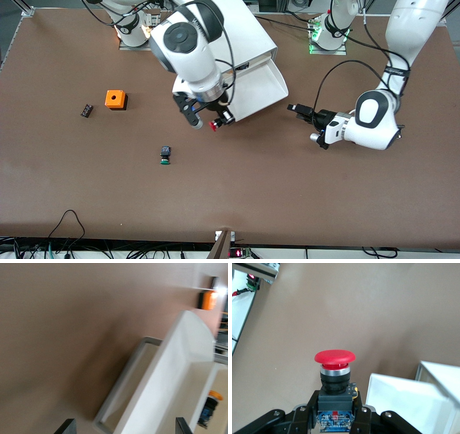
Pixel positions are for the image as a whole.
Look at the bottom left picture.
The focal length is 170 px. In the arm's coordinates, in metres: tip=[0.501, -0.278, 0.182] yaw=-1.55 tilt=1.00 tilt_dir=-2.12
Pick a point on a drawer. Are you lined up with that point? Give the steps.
Drawer: pixel (179, 382)
Going straight down, the gripper lands at: (33, 360)
Offset right in the image ≈ 0.231 m
Offset up in the image ≈ -0.129 m
Image right, in the arm's axes = (cos(yaw), sin(yaw)) = (cos(-1.55), sin(-1.55)) = (0.021, -1.000)
Image up, in the arm's axes = (-sin(yaw), cos(yaw)) = (1.000, 0.021)
Move = offset right * image right + offset up * image up = 0.231 * (0.021, -1.000) + (-0.129) * (1.000, 0.021) = (-0.124, -0.234) m
Target = tip + move = (0.501, -0.278) + (-0.124, -0.234) = (0.377, -0.512) m
Distance to move = sqrt((-0.124)^2 + (-0.234)^2) = 0.265 m
Lined up (within 0.02 m)? 0.265 >= 0.02, so no
